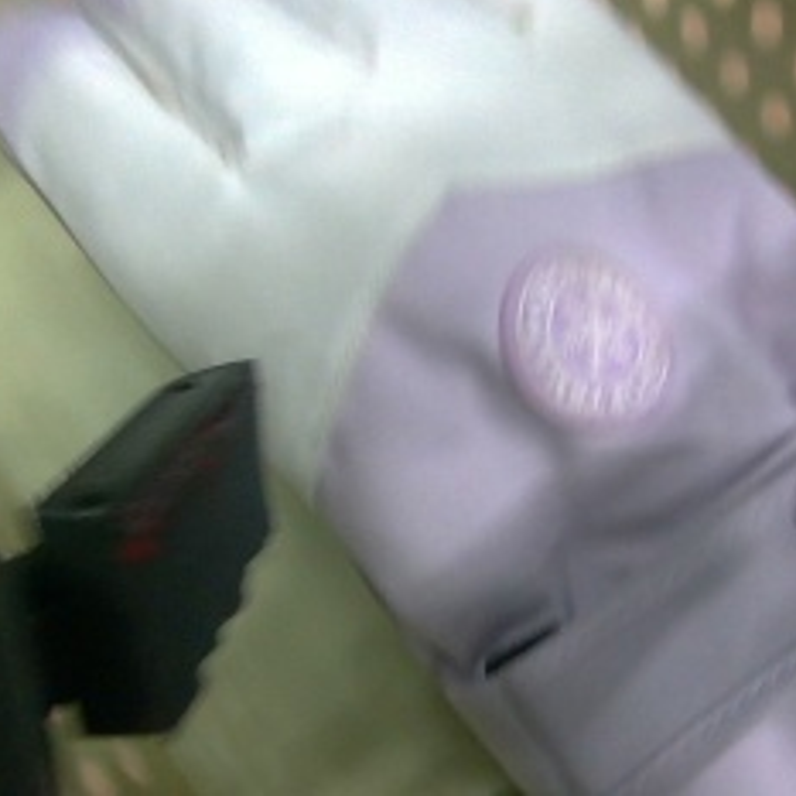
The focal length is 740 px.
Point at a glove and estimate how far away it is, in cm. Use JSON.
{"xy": [565, 404], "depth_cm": 11.4}
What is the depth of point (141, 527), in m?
0.060
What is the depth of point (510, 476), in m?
0.113
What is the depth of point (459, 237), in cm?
12.0
